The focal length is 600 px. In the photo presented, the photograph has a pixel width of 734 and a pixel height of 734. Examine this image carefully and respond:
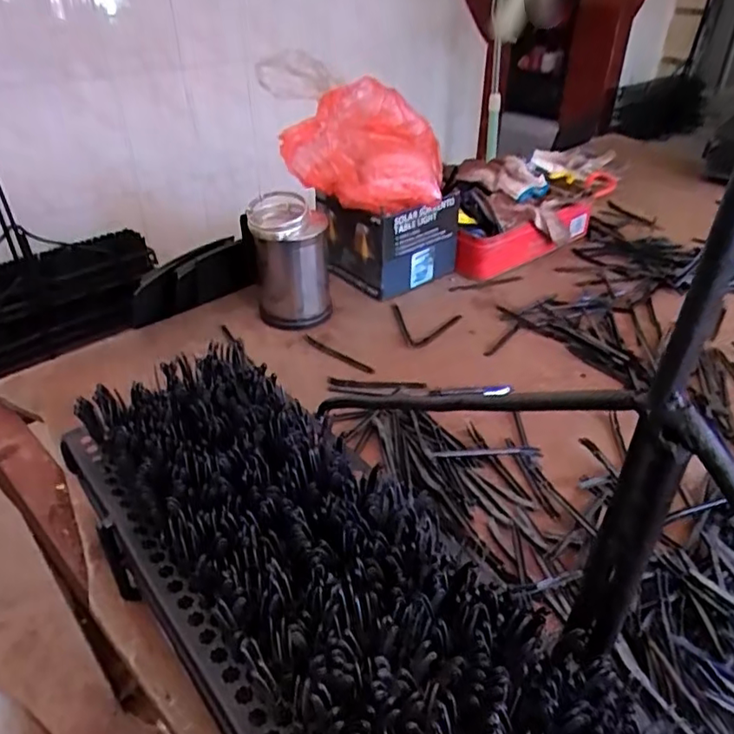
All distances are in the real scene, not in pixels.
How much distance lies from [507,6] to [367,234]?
147.4 cm

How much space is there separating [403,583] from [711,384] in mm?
449

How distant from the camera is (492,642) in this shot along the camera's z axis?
256 mm

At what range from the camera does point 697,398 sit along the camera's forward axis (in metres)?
0.572

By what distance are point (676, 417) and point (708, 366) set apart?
467 mm

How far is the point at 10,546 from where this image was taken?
1064mm

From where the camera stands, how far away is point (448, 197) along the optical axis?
0.708 metres

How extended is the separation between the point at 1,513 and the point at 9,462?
708mm

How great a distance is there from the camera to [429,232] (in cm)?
71.8

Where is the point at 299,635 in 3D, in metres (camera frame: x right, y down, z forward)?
(-0.029, 0.116, 0.260)

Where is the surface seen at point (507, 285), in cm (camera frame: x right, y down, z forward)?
(18.0, -10.5, 77.1)

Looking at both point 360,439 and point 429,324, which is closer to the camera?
point 360,439

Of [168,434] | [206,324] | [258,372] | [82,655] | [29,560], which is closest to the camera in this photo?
[168,434]

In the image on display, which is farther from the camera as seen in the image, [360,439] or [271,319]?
[271,319]

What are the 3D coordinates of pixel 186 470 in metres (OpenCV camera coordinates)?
(-0.101, 0.058, 0.336)

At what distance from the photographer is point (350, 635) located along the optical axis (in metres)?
0.260

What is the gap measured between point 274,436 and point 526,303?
0.459 m

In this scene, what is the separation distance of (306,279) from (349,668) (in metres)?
0.502

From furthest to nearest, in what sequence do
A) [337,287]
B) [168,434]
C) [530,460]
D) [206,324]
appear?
[337,287]
[206,324]
[530,460]
[168,434]

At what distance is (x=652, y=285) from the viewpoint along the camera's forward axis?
72.5 centimetres

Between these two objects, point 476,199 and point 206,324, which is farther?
point 476,199

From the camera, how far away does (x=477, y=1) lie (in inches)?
73.62

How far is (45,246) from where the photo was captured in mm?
1396
